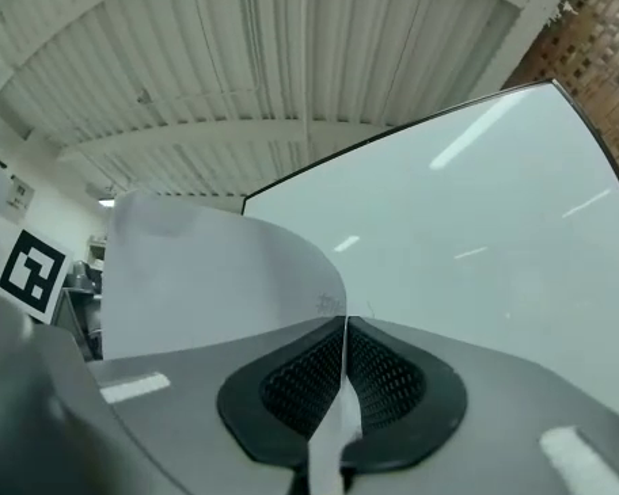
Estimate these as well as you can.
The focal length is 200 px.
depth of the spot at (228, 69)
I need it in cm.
around 126.5 centimeters
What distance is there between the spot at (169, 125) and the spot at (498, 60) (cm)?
around 307.7 centimeters
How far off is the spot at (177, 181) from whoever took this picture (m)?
around 2.937 meters
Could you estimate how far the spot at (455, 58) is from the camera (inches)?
around 35.0 inches
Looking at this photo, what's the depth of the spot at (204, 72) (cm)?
around 128.3 centimeters
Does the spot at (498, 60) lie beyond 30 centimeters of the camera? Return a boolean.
true
